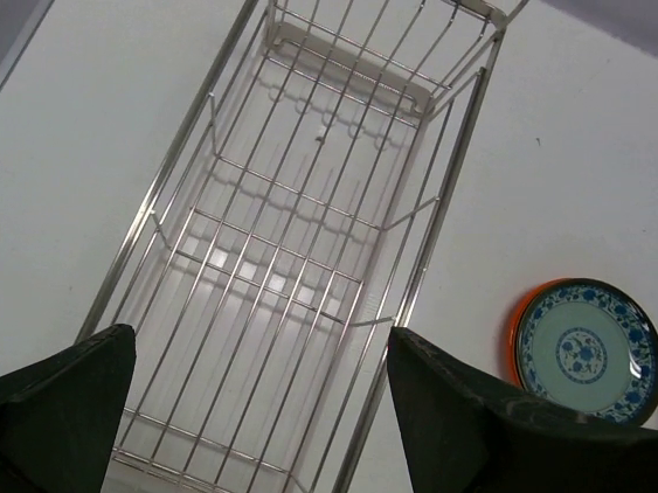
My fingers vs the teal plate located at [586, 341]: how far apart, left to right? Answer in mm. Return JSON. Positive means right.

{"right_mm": 306}

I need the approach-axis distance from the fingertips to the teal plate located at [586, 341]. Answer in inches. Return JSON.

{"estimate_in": 6.2}

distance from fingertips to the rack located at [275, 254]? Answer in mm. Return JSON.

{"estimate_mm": 266}

